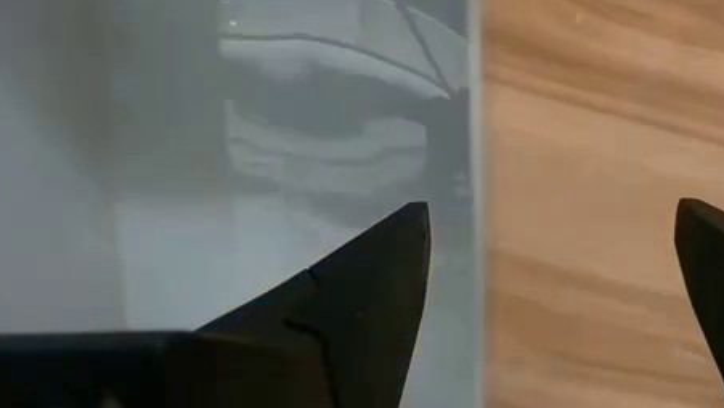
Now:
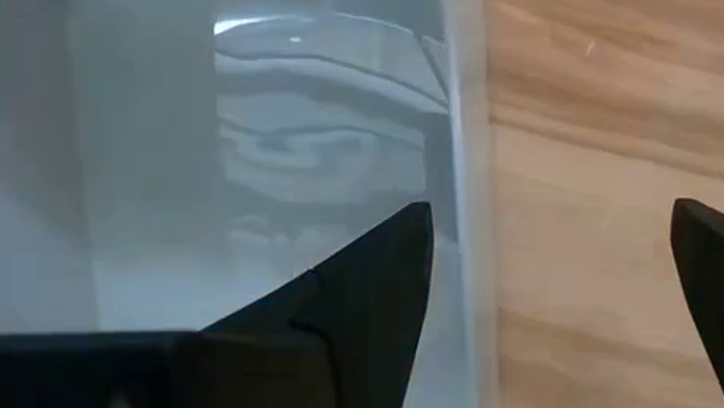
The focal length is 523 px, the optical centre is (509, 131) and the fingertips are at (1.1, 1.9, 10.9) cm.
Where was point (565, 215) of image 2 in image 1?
[553, 165]
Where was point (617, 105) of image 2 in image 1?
[599, 68]
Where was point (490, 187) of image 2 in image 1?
[488, 139]
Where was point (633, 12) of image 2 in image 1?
out of view
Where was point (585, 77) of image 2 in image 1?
[572, 42]
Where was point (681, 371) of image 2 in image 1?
[651, 304]
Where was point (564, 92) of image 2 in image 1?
[553, 55]
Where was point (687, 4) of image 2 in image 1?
out of view
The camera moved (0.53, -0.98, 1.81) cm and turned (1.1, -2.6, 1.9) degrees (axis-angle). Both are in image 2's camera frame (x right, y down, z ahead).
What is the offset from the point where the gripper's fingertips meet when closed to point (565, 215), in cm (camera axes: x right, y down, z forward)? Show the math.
Same point in image 1: (553, 165)
Lens distortion: small
With the camera's turn undone = (553, 165) rotated by (-1.1, 2.6, -1.9) degrees = (578, 173)
Disparity in y = 173 - 215 = -42 px
Pixels from centre = 173 - 131 = 42 px
Depth = (focal length · move down - pixels from centre · move ahead) / disparity = (523 · (-0.98) - 42 · 1.81) / (-42) = (-512.54 - 76.02) / (-42) = -588.56 / (-42) = 14.0 cm
Right of the camera = (x - centre x) · depth / focal length = (565 - 509) · 14.0 / 523 = 1.5 cm
Down from the camera = (y - centre y) · depth / focal length = (215 - 131) · 14.0 / 523 = 2.2 cm
Offset = (right, down, depth) - fingertips = (1.5, 2.2, 14.0) - (1.1, 1.9, 10.9) = (0.4, 0.3, 3.1) cm
Between the fingers? no
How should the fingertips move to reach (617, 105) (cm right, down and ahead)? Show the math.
Same point in image 1: (599, 68)
Lens distortion: small
With the camera's turn undone = (599, 68) rotated by (-1.1, 2.6, -1.9) degrees = (621, 74)
Disparity in y = 74 - 105 = -31 px
Pixels from centre = 74 - 131 = -57 px
Depth = (focal length · move down - pixels from centre · move ahead) / disparity = (523 · (-0.98) - (-57) · 1.81) / (-31) = (-512.54 - (-103.17)) / (-31) = -409.37 / (-31) = 13.2 cm
Right of the camera = (x - centre x) · depth / focal length = (617 - 509) · 13.2 / 523 = 2.7 cm
Down from the camera = (y - centre y) · depth / focal length = (105 - 131) · 13.2 / 523 = -0.7 cm
Offset = (right, down, depth) - fingertips = (2.7, -0.7, 13.2) - (1.1, 1.9, 10.9) = (1.6, -2.6, 2.3) cm
Between the fingers? no
